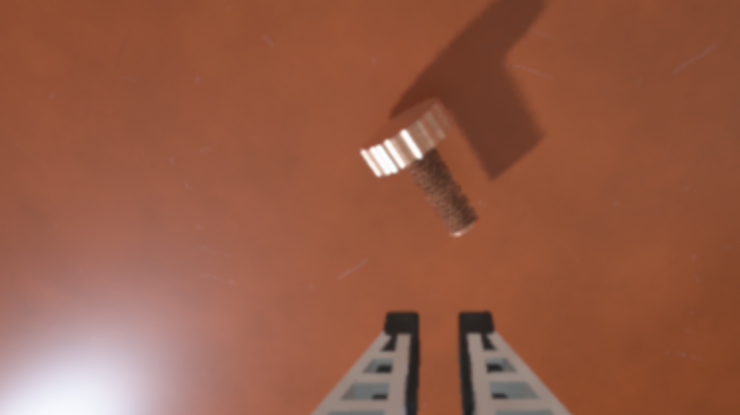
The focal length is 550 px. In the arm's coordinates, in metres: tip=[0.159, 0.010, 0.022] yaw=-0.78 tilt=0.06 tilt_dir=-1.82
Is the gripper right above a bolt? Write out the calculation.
Bolt: pixel (426, 166)
Spot straight below the gripper: (429, 185)
Gap right in the picture ≈ -0.001 m
Gap up in the picture ≈ 0.008 m
Picture right, in the arm's axes = (cos(yaw), sin(yaw)) = (cos(-0.78), sin(-0.78)) = (0.711, -0.703)
Picture up, in the arm's axes = (-sin(yaw), cos(yaw)) = (0.703, 0.711)
Move = gap right * picture right + gap up * picture up = -0.001 * (0.711, -0.703) + 0.008 * (0.703, 0.711) = (0.005, 0.006) m
New position = tip + move = (0.159, 0.010) + (0.005, 0.006) = (0.164, 0.016) m
Length of the move = sqrt(0.005^2 + 0.006^2) = 0.008 m
Lined up (within 0.02 m)? 0.008 < 0.02, so yes
